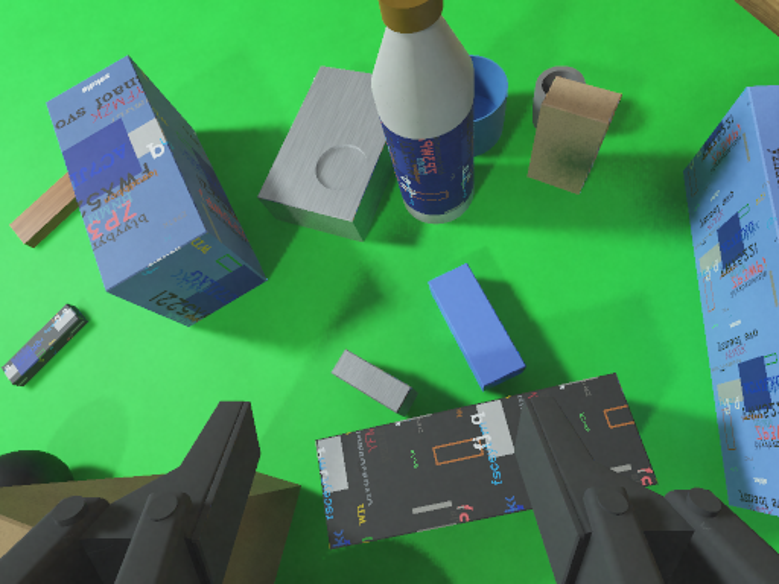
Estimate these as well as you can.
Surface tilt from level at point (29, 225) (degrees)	1°
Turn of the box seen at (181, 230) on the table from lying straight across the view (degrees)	61°
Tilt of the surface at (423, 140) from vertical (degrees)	0°
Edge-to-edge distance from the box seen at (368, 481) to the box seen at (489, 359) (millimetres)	13 millimetres
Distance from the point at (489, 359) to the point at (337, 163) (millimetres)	192 millimetres
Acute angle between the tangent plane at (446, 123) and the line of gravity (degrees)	0°
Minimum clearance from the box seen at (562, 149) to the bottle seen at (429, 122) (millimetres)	42 millimetres
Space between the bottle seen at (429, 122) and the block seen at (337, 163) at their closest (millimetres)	15 millimetres
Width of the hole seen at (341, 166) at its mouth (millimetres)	42 millimetres
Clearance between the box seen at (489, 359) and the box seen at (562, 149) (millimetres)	96 millimetres
